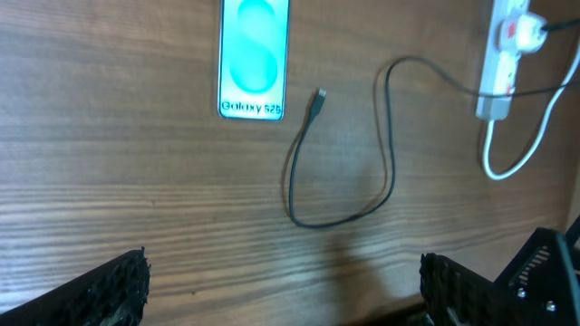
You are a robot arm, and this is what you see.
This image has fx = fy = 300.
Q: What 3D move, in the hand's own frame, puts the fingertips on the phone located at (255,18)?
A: Left 35 mm, up 74 mm and forward 253 mm
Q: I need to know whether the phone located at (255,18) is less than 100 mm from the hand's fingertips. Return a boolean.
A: False
